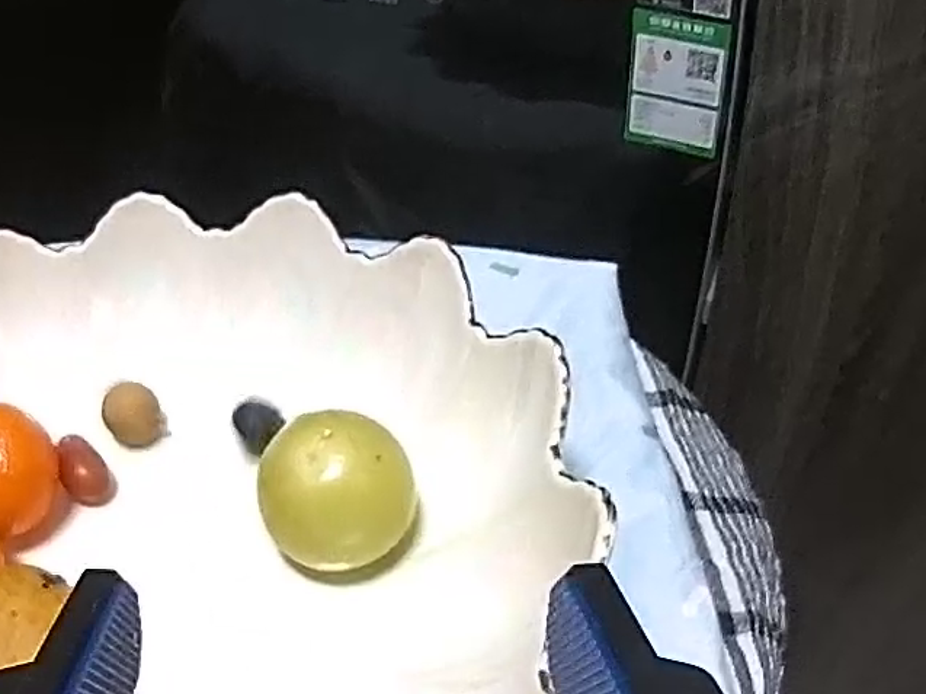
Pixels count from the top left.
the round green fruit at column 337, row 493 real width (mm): 46
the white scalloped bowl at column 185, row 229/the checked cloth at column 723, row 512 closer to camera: checked cloth
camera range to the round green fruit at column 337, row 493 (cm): 25.1
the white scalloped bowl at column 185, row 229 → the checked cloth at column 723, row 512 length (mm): 222
